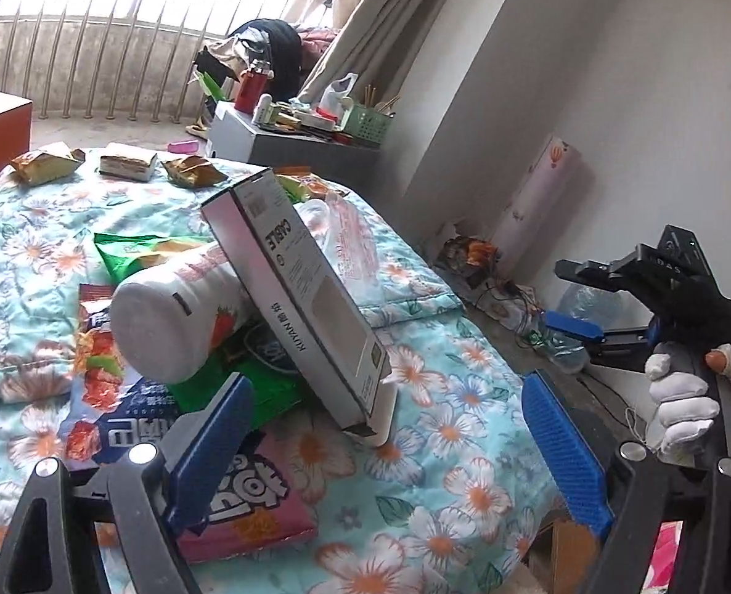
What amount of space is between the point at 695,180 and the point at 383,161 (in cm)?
145.4

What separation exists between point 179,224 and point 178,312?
0.802 feet

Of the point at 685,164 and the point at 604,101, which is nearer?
the point at 685,164

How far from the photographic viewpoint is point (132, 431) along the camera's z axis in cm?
19.0

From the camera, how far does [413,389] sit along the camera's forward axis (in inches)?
13.86

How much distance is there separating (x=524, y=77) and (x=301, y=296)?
1757 millimetres

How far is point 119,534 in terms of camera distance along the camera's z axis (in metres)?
0.05

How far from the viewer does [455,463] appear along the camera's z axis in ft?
0.96

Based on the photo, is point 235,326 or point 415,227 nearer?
point 235,326

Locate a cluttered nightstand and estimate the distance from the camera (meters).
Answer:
(289, 138), 1.141 meters

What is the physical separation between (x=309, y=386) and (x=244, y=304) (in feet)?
0.26

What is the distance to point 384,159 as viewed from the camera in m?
1.59

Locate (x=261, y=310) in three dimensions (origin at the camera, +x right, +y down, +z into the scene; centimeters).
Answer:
(-6.6, 0.9, 23.6)

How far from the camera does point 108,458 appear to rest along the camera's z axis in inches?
6.57

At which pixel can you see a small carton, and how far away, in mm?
(126, 166), 402 mm

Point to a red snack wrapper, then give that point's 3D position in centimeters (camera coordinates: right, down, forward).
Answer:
(98, 378), at (-17.8, 5.6, 20.2)

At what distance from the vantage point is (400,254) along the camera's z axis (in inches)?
21.11

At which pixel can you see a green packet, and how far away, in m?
[141,249], 0.303 m

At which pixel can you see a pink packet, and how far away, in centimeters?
[258, 508], 19.0 centimeters

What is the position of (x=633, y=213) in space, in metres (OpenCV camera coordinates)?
(1.219, -0.369, 1.387)

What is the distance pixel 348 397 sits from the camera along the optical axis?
0.27m

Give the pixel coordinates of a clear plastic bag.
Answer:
(354, 236)

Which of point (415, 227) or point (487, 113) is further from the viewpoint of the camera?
point (415, 227)
